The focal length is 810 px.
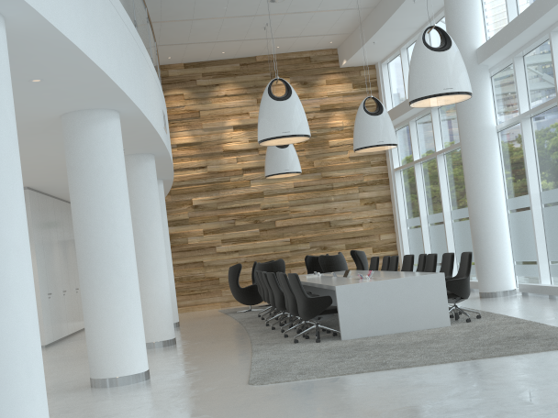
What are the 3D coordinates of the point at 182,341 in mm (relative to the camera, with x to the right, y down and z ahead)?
(-1608, 2204, 13460)

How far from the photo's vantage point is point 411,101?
1118 centimetres

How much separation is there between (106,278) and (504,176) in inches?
368

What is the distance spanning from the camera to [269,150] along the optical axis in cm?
1912

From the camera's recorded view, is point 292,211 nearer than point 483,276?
No

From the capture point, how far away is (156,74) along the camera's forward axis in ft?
40.3

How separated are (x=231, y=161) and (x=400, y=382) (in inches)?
608

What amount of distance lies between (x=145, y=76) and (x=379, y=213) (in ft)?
42.0

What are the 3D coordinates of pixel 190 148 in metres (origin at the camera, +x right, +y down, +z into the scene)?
(-2.39, -1.62, 22.08)

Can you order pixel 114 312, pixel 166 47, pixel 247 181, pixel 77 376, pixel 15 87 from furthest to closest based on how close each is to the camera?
pixel 247 181
pixel 166 47
pixel 77 376
pixel 114 312
pixel 15 87

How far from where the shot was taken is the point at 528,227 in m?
14.9

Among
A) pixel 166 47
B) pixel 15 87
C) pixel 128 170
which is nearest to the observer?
pixel 15 87

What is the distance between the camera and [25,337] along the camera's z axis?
212 inches

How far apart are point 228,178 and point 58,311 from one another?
681 centimetres

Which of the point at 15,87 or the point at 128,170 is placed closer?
the point at 15,87

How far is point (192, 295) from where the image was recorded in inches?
859

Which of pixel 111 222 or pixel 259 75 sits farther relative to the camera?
pixel 259 75

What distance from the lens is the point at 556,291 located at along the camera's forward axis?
13.0 metres

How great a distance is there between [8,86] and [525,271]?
11772 mm

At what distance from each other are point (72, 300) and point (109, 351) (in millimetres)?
9809

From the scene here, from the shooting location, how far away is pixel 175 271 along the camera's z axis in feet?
71.5

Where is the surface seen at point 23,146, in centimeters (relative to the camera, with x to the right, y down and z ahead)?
(-345, -84, 1105)

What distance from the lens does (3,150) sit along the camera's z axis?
5.44m
